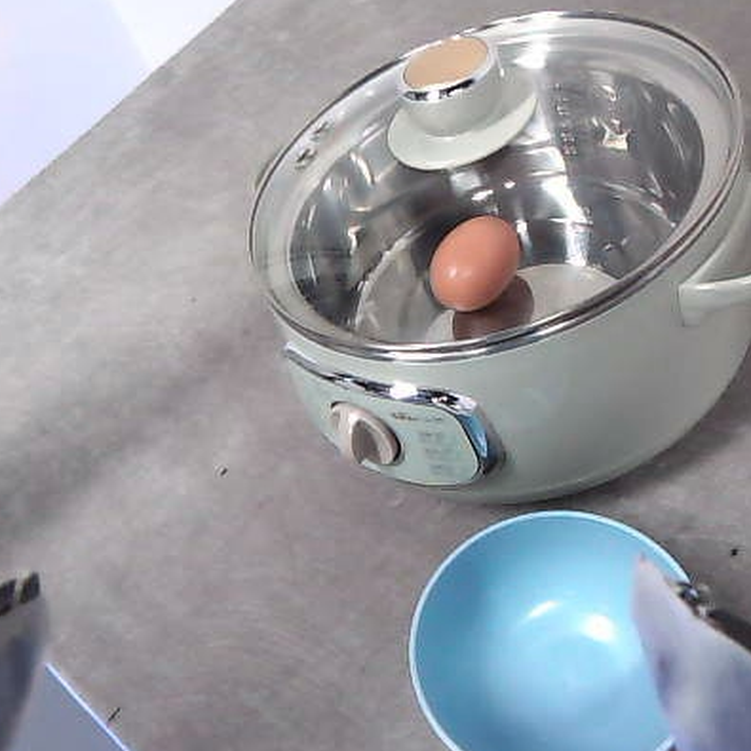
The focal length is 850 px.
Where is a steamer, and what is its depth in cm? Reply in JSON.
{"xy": [601, 424], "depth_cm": 38.2}
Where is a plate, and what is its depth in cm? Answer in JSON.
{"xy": [434, 605], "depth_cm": 38.4}
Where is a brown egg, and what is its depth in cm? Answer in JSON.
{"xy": [476, 263], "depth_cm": 45.5}
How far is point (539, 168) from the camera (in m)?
0.483
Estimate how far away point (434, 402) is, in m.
0.370
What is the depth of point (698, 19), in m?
0.647
